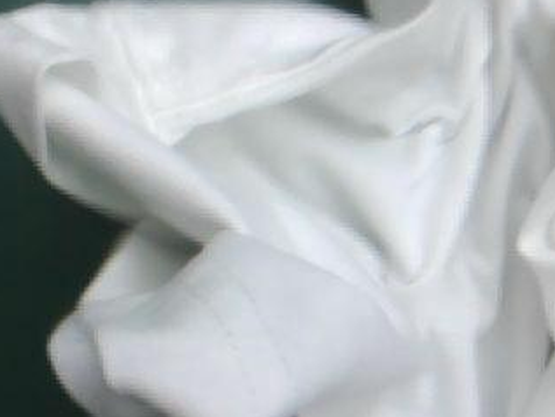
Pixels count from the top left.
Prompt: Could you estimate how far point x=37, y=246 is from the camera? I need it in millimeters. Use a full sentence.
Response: Point x=37, y=246 lies at roughly 250 millimeters from the camera.

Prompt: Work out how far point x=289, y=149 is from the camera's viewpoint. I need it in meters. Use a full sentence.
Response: From where the picture was taken, point x=289, y=149 is about 0.208 meters away.

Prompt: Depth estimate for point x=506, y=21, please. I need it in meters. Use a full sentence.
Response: Along the camera's viewing axis, point x=506, y=21 is 0.230 meters out.

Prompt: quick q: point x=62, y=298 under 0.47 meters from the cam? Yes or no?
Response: yes

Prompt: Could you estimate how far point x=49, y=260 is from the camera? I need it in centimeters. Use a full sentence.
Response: Seen from the camera, point x=49, y=260 lies at a depth of 25.1 centimeters.

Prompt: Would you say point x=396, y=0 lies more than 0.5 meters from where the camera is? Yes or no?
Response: no

